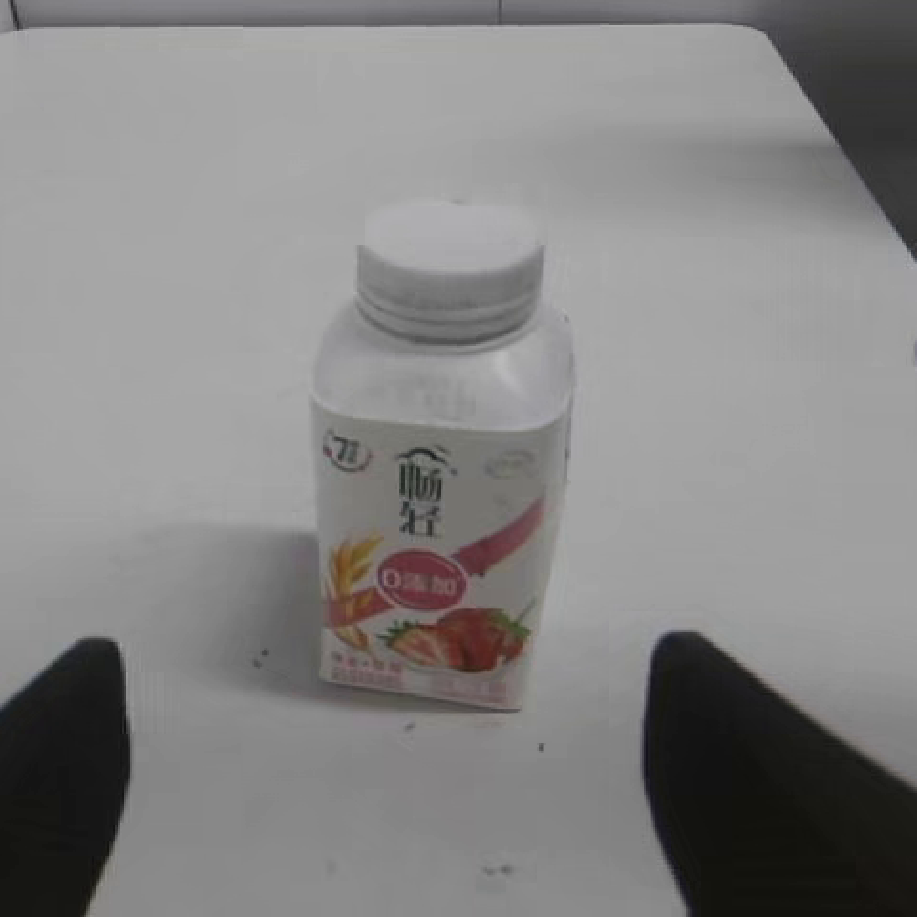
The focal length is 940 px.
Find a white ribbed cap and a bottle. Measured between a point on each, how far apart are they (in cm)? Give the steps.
White ribbed cap: pixel (447, 272), depth ≈ 18.0 cm
Bottle: pixel (444, 373), depth ≈ 18.6 cm
Offset in the image plane ≈ 1.9 cm
Depth offset = 18.6 − 18.0 = 0.6 cm
Distance = √(offset in the image plane² + depth offset²) = √(1.9² + 0.6²) = 2.0 cm
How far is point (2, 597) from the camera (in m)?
0.262
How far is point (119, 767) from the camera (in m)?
0.115
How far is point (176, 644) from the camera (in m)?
0.247
